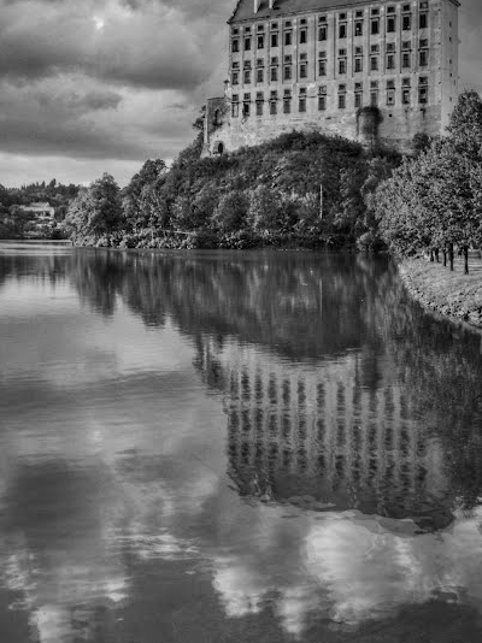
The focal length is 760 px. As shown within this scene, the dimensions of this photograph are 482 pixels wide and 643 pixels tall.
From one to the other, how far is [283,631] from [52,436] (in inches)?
312

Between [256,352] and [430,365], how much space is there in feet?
17.2

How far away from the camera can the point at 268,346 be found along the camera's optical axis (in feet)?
83.6

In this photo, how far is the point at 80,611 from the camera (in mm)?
8339

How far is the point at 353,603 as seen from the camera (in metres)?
8.77

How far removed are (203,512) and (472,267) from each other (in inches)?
1753

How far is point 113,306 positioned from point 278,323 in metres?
10.0

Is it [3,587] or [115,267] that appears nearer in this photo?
[3,587]

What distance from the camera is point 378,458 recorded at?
14029mm

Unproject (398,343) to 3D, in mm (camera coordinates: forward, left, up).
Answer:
(27032, -5373, -694)

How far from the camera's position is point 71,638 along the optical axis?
785 centimetres

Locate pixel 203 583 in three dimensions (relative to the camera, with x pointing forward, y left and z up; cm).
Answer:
(910, 46, -295)

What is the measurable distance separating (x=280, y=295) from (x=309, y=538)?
106ft

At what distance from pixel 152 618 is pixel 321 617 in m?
1.76

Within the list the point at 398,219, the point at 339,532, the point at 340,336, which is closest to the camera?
the point at 339,532

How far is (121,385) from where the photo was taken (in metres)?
19.6

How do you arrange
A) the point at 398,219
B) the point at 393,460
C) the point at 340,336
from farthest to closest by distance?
the point at 398,219
the point at 340,336
the point at 393,460

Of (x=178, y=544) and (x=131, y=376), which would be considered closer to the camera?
(x=178, y=544)

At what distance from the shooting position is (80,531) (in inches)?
411

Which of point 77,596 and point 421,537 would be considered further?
point 421,537

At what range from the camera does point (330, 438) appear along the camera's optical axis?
1512cm

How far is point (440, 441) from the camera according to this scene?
51.0 ft

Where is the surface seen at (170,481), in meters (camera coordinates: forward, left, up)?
(12.48, 1.15, -2.51)
